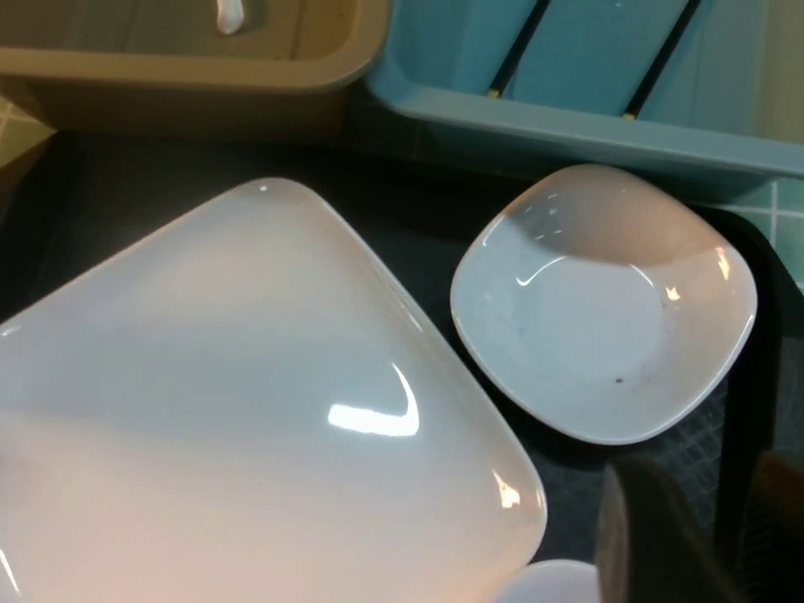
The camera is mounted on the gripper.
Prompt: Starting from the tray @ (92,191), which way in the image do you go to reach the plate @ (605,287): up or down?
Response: down

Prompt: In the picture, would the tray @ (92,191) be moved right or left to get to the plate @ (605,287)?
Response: right

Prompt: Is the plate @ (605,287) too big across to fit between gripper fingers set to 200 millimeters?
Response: Nope

